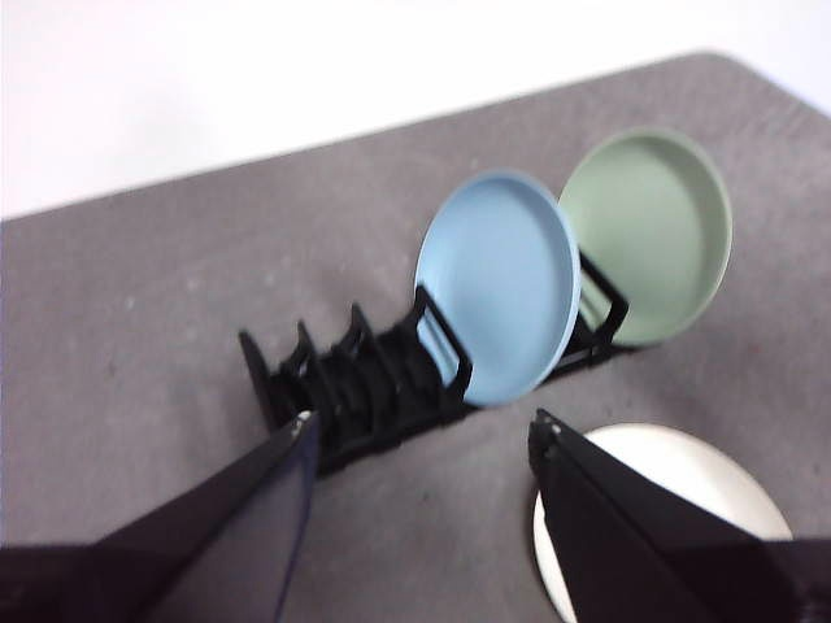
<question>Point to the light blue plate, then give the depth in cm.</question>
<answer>(500, 290), 54.1 cm</answer>
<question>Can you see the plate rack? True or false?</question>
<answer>true</answer>
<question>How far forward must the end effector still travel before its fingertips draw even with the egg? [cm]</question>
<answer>No egg in view, so I can't say.</answer>
